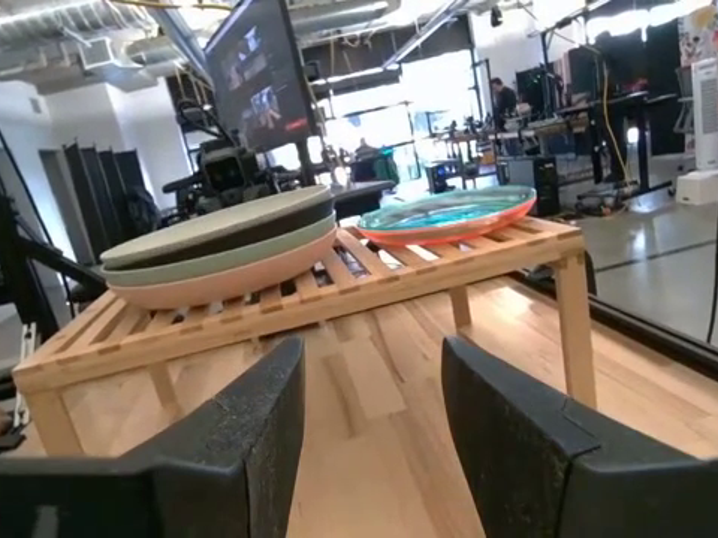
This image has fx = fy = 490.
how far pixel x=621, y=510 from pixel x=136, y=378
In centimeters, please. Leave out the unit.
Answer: 75
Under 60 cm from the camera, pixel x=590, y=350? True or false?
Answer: True.
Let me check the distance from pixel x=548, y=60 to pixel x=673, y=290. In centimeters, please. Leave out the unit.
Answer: 308
